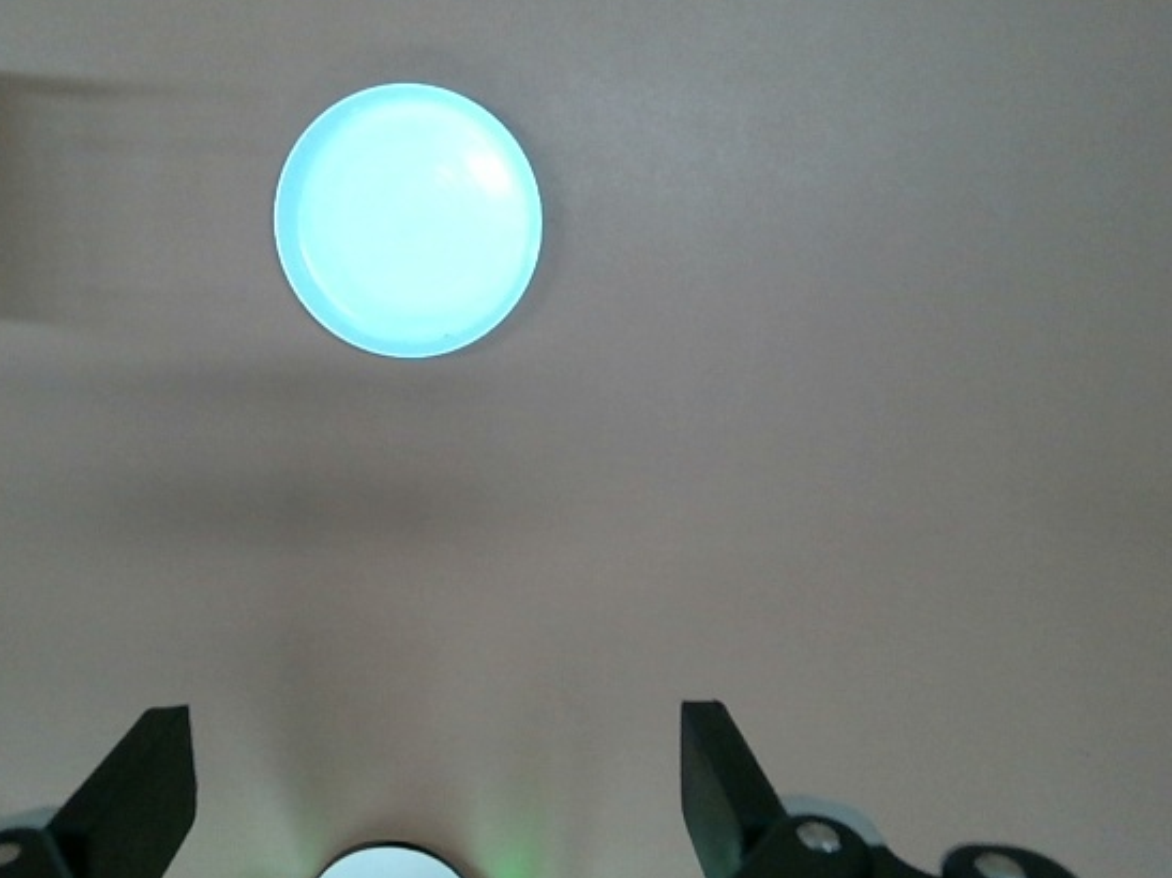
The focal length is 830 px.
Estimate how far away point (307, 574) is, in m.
0.64
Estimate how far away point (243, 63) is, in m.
0.56
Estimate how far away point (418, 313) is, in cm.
59.2
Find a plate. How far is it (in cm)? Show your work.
Pixel: (408, 210)
Edges: (408, 84), (408, 356)
Size in the image = 356 - 84 = 272 px
Real size ≈ 18.3 cm
Depth = focal length * real size / size in the image = 830 * 18.3 / 272 = 55.8 cm
